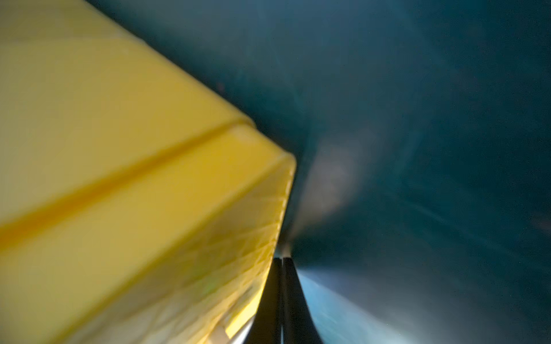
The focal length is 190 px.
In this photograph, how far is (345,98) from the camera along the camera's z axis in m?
0.05

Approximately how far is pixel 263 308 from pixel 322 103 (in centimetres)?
6.9

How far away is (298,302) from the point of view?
2.81 inches

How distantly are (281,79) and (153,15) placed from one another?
0.152 ft

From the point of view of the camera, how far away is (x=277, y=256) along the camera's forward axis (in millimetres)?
94

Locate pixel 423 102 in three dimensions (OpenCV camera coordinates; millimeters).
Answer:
(32, -13, 41)

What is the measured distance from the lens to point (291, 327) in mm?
63

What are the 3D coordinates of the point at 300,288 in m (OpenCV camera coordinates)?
(0.011, 0.046, 0.079)

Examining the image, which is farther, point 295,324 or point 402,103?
point 295,324

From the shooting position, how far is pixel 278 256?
94 mm

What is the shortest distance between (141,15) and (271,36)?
0.05 meters

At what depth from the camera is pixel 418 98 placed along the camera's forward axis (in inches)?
1.61

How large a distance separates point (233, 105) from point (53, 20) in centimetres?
5.4

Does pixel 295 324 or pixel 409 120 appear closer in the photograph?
pixel 409 120

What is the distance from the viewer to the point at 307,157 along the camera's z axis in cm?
6.1

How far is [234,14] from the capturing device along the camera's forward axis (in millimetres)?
49
